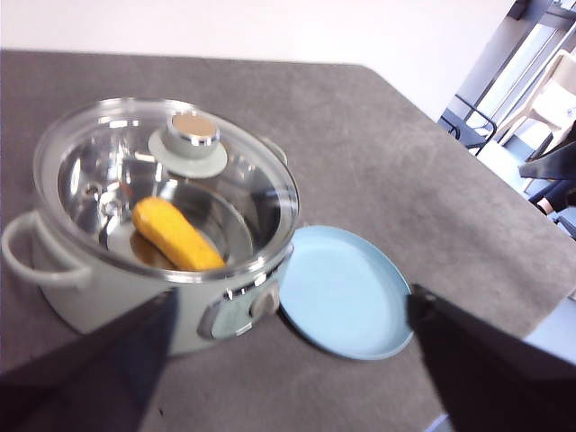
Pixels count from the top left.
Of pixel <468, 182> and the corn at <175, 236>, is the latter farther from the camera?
no
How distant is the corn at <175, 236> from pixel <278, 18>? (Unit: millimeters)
705mm
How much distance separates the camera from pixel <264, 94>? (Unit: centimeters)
85.5cm
